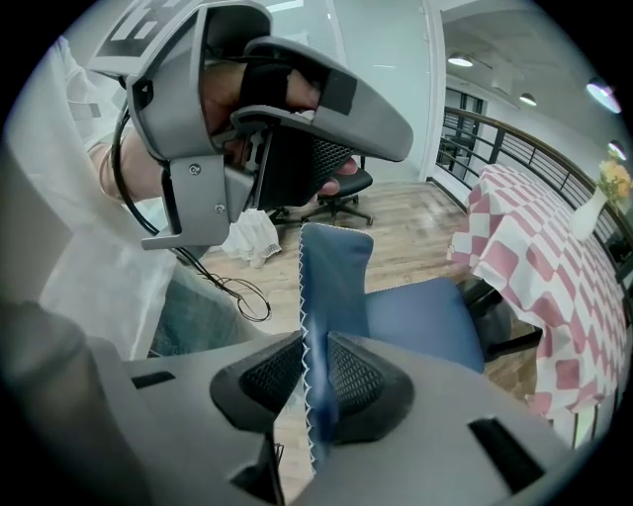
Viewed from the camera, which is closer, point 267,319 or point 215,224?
point 215,224

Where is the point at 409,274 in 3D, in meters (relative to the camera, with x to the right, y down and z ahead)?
(0.656, 0.119, 0.940)

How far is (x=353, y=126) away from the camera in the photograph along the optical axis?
68mm

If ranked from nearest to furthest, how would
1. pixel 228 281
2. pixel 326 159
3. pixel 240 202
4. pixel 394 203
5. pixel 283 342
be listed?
pixel 283 342
pixel 240 202
pixel 326 159
pixel 228 281
pixel 394 203

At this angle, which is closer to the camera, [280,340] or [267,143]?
[280,340]

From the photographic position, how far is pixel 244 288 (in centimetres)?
114.0

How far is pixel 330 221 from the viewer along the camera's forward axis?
1.385 m

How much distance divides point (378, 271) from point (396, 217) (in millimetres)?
645

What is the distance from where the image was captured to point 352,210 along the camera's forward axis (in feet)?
4.332

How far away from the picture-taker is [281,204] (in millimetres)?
129

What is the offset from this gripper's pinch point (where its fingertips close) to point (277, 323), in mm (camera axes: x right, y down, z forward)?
(-252, 388, 815)

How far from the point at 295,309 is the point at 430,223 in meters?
1.392

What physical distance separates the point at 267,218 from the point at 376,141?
1.023 m

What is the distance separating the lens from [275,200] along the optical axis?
126 millimetres

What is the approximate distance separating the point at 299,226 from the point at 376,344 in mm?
1451

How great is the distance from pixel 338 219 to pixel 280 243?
60.3cm

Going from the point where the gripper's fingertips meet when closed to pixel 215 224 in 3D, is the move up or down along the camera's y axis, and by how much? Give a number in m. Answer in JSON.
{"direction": "up", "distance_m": 0.076}

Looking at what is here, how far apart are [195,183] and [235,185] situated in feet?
0.088

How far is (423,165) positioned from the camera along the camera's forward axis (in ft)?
4.740

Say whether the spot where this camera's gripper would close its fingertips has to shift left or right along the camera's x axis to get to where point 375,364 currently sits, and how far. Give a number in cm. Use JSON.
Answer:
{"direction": "right", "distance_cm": 3.1}

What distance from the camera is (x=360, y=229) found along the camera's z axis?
1278 millimetres

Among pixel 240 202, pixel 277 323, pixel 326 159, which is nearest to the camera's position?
pixel 240 202

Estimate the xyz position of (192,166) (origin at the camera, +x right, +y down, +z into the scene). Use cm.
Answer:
(-7.5, -5.5, 6.6)

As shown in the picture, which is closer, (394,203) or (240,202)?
(240,202)

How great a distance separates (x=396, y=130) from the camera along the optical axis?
77mm

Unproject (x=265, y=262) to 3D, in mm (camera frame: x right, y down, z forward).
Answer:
(-445, 45, 1260)

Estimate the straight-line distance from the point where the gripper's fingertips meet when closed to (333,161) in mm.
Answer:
136
